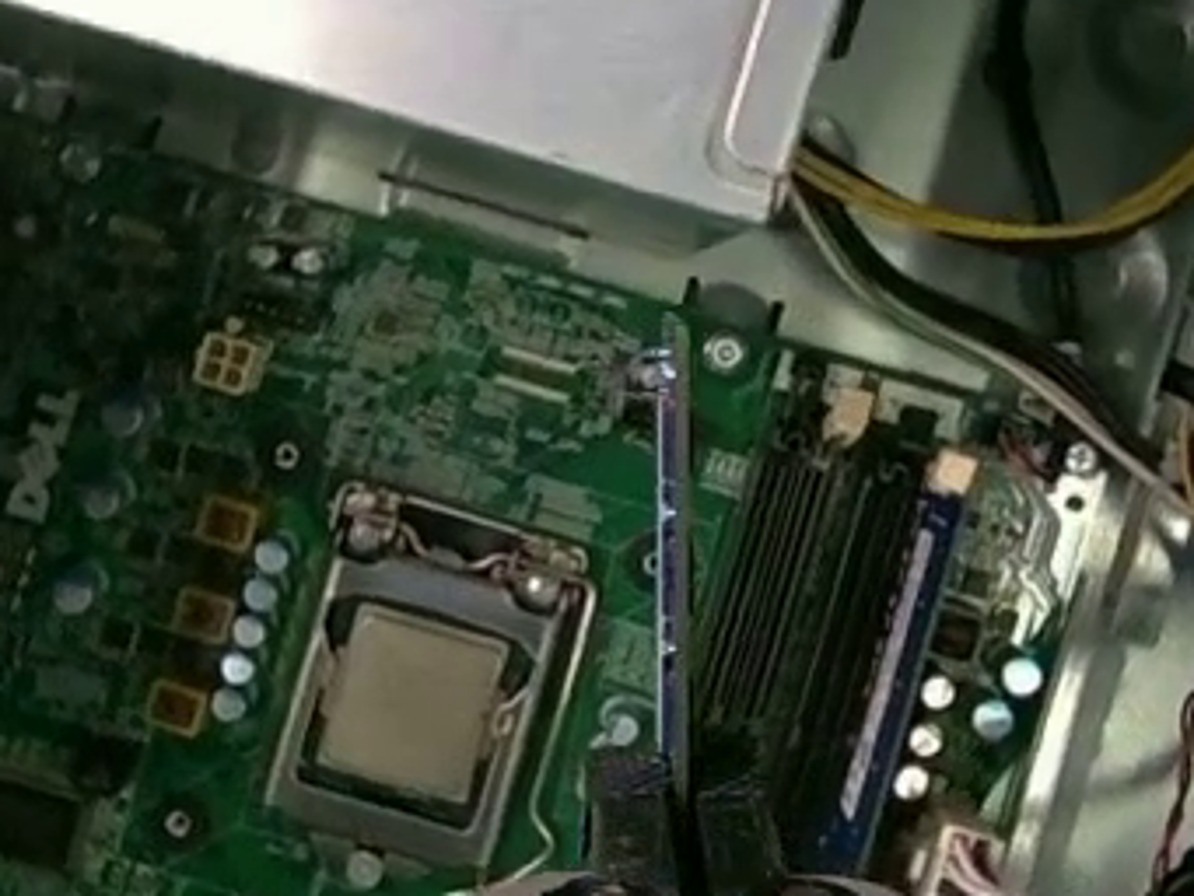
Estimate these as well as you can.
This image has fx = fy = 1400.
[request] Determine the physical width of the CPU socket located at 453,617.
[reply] approximately 4.5 centimeters
